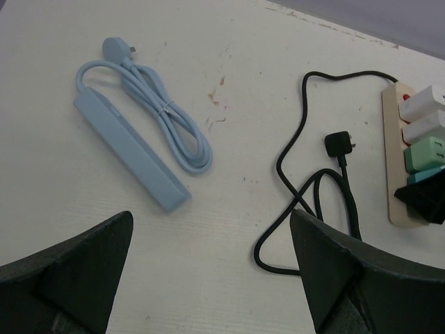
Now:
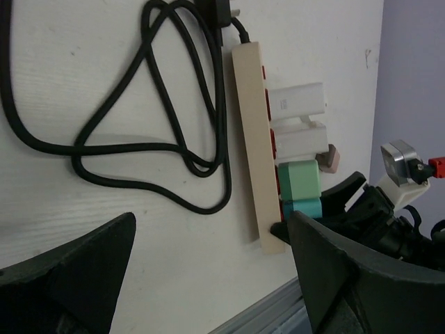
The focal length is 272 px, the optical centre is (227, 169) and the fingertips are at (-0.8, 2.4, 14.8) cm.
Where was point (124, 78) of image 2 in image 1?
[283, 214]
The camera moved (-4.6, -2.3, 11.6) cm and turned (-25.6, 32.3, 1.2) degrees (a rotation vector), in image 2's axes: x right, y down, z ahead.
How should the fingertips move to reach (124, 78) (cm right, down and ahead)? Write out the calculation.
Same point in image 1: (283, 214)
Lens distortion: too large to triangulate
Estimated depth ≈ 21.5 cm
Right of the camera = (x - centre x) × depth / focal length = (124 - 227) × 21.5 / 272 = -8.1 cm
Down from the camera = (y - centre y) × depth / focal length = (78 - 169) × 21.5 / 272 = -7.2 cm
From the fingertips = (right, down, depth) - fingertips = (-8.1, -7.2, 21.5) - (-0.8, 2.4, 14.8) = (-7.3, -9.6, 6.7) cm
Between the fingers? no
